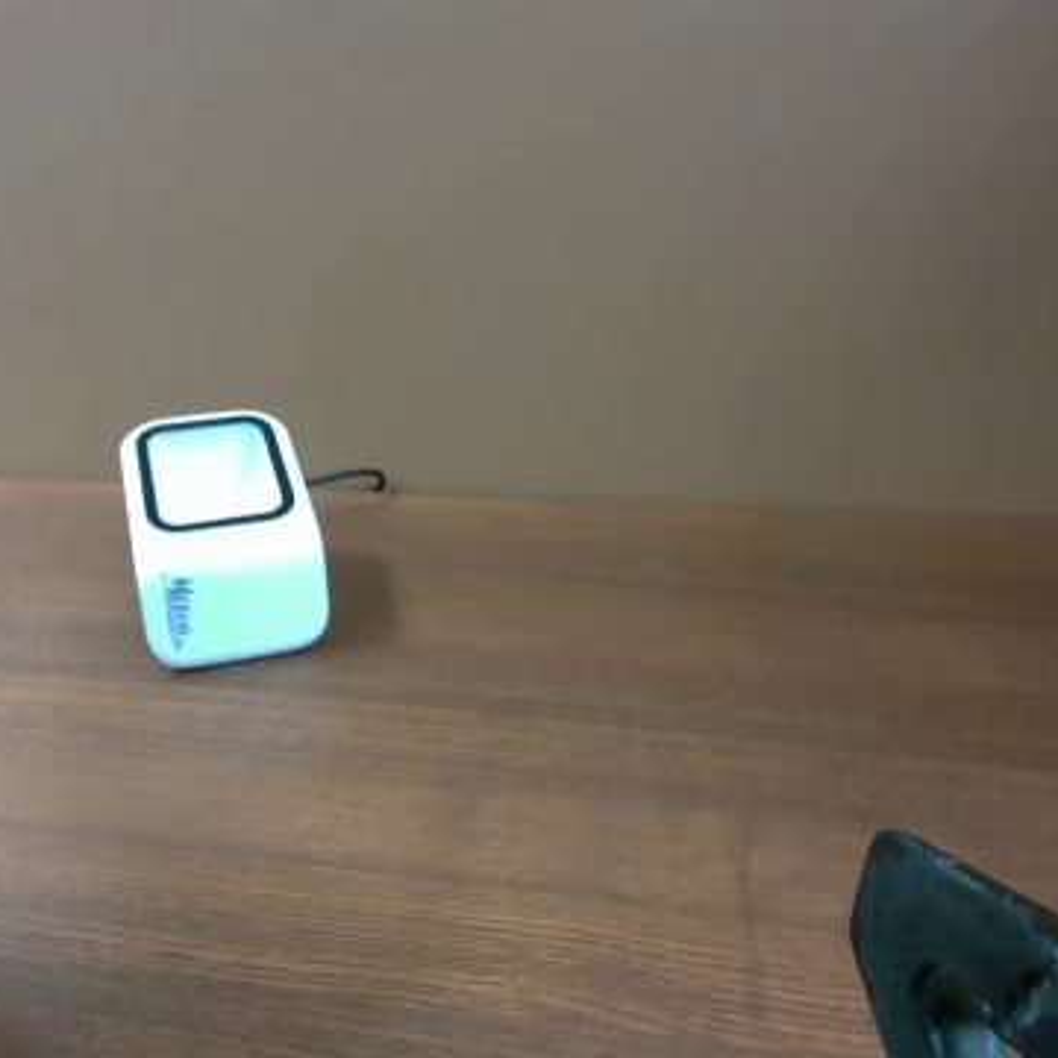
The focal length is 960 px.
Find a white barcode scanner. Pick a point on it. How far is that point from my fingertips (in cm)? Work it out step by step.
Where the fingertips would meet: pixel (394, 877), depth ≈ 9.5 cm
White barcode scanner: pixel (224, 530), depth ≈ 45.4 cm
Forward = object depth − fingertip depth = 45.4 − 9.5 = 35.9 cm
Right of the fingertips ≈ -8.1 cm
Down from the fingertips ≈ -3.3 cm
Total distance = √(forward² + right² + down²) = √(35.9² + (-8.1)² + (-3.3)²) = 37.0 cm
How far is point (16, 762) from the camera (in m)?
0.40
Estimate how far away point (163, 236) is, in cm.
59.4
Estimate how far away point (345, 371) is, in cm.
61.6
